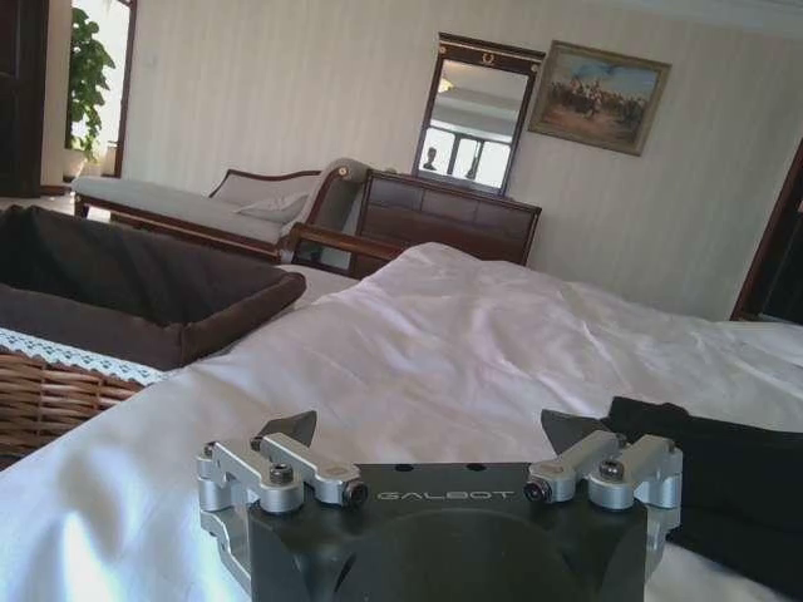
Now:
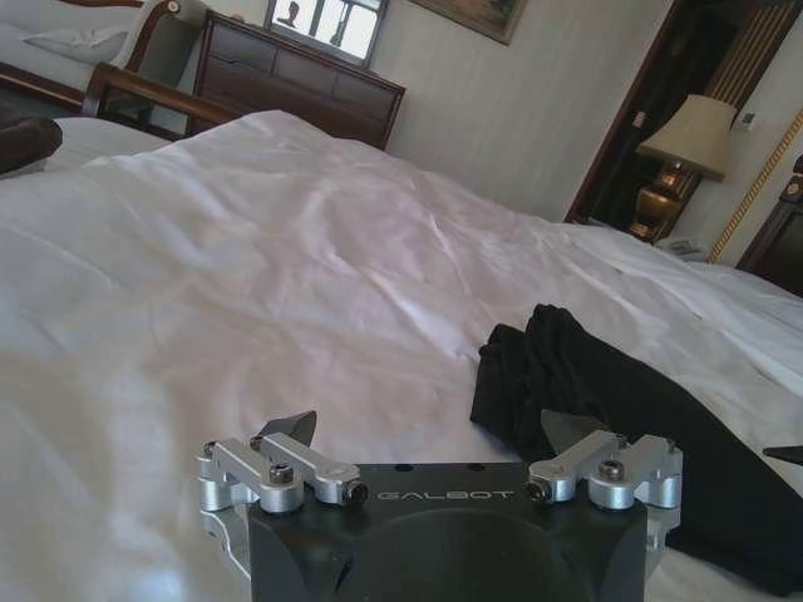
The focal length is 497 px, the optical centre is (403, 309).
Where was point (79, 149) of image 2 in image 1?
hidden
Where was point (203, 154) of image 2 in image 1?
[388, 286]
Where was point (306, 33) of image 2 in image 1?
[445, 172]
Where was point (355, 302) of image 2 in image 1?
[528, 398]
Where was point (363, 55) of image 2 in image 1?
[498, 185]
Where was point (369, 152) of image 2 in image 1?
[514, 270]
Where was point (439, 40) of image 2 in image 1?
[570, 162]
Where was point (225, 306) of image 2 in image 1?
[432, 400]
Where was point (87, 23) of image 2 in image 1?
[278, 192]
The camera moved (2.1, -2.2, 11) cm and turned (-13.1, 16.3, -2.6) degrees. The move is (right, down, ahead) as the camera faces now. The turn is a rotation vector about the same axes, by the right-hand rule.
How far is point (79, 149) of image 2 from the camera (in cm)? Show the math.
In image 1: hidden, so can't triangulate
Depth ≈ 109.9 cm
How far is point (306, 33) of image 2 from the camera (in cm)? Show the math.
In image 1: (445, 172)
Lens distortion: small
Corrected for the turn = (445, 172) rotated by (13.1, -16.3, 2.6) degrees = (308, 34)
Shift in x = 308 - 306 = 2 px, too small to triangulate
Depth ≈ 308.5 cm
